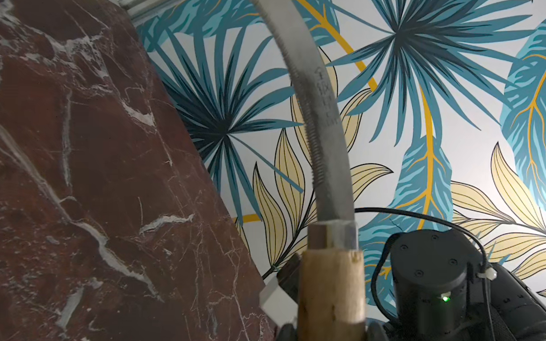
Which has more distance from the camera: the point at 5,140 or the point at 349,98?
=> the point at 349,98
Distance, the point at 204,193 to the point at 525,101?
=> 680 mm
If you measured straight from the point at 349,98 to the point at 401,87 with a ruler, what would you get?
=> 113 mm
